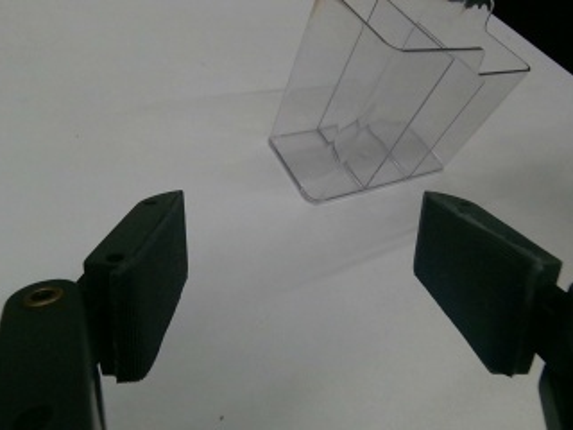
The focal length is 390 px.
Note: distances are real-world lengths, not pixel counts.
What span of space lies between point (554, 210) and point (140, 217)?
324 mm

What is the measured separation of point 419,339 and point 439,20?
0.636 ft

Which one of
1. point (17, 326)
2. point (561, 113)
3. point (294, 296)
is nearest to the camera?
point (17, 326)

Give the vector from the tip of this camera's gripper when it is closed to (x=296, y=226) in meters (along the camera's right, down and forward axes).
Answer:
(-0.002, 0.005, 0.109)

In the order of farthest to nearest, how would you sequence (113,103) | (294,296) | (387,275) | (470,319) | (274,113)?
(274,113), (113,103), (387,275), (294,296), (470,319)

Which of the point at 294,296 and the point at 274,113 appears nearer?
the point at 294,296

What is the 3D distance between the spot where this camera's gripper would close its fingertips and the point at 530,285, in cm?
5.6

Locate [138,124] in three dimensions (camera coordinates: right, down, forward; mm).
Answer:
(-90, -55, 234)

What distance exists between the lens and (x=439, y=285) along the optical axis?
97mm

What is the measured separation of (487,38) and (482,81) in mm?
54

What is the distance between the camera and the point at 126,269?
7.0cm

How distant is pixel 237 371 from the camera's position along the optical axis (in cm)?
16.3

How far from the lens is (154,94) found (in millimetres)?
255

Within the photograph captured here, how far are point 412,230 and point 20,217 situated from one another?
0.21 meters

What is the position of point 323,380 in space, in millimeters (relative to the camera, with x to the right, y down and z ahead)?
(16, 73, 172)

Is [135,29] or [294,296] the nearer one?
[294,296]

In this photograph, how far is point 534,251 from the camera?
74mm

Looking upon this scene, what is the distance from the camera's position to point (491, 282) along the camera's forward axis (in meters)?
0.08

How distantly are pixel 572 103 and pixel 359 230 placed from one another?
14.88 inches

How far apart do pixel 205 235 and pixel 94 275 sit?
0.13 m

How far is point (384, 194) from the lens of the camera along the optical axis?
259 millimetres

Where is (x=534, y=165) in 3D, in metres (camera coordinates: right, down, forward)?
(0.213, -0.042, 0.337)

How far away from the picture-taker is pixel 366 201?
25.0 cm

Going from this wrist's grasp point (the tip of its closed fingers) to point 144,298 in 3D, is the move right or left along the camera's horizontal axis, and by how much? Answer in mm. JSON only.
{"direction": "left", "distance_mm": 35}

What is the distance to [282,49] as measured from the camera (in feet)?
1.10

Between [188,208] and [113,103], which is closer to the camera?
[188,208]

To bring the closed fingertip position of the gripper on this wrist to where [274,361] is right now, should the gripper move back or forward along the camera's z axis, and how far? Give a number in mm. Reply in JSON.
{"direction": "forward", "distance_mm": 59}
